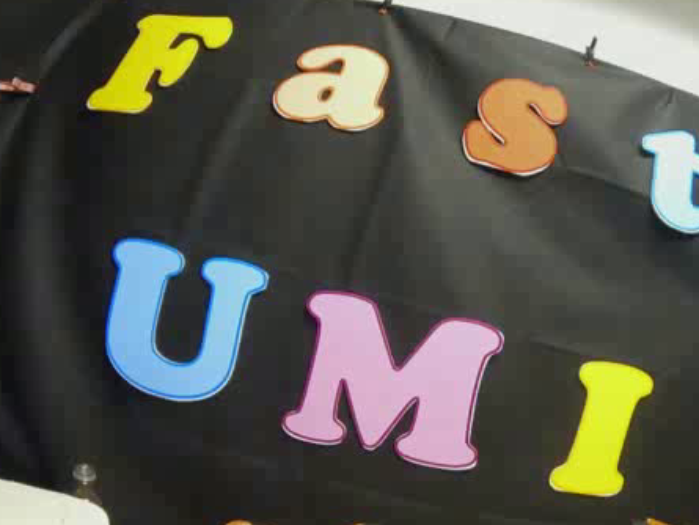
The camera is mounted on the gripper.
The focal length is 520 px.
How far is the spot at pixel column 280, row 44 from me, looking through this camera?
a) 110 centimetres b) 338 centimetres c) 592 centimetres d) 193 centimetres

a) 110 centimetres

Estimate the distance between the camera and the spot at pixel column 258, row 351.
a) 392 centimetres b) 46 centimetres c) 93 centimetres d) 191 centimetres

c) 93 centimetres

Checking: how far is the spot at pixel column 500, row 271 from my camera right now?
a) 93 centimetres b) 43 centimetres

a) 93 centimetres

Estimate how far the spot at pixel column 454, row 0 lies from the spot at pixel column 635, row 458 in the physical scene.
a) 92 centimetres b) 143 centimetres

b) 143 centimetres

